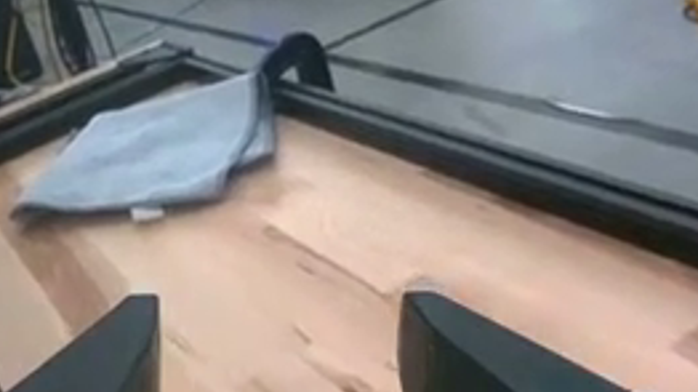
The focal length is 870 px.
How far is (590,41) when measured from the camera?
2946 mm

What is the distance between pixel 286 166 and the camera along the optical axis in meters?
0.576

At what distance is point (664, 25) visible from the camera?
293.5 centimetres

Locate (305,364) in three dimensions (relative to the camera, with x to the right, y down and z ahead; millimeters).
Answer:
(-21, 74, 388)

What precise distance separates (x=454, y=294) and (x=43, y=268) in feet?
0.864

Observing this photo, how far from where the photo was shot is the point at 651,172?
216.1cm

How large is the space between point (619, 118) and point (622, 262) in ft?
6.965

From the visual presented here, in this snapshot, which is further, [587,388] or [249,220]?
[249,220]

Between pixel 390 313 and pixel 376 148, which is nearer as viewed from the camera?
pixel 390 313

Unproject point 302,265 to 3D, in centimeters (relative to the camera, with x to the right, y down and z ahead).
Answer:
(-2.6, 3.7, 46.1)

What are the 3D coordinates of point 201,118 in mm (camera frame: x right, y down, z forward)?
(-113, -59, 648)

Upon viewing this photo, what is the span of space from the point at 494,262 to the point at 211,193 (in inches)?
7.98

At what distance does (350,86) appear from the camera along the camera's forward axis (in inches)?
122.10

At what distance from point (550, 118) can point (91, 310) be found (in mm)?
2201

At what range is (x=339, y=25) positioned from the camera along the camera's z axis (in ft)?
12.111

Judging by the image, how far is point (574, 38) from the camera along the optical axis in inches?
118.40

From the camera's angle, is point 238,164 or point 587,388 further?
point 238,164

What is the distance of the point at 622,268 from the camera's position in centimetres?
40.2

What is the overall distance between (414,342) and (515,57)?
9.717ft

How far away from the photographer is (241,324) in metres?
0.425

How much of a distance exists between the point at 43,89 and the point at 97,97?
7.8 cm

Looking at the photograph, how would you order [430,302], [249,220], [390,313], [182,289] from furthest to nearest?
[249,220], [182,289], [390,313], [430,302]

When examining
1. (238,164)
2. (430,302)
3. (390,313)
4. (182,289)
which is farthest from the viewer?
(238,164)
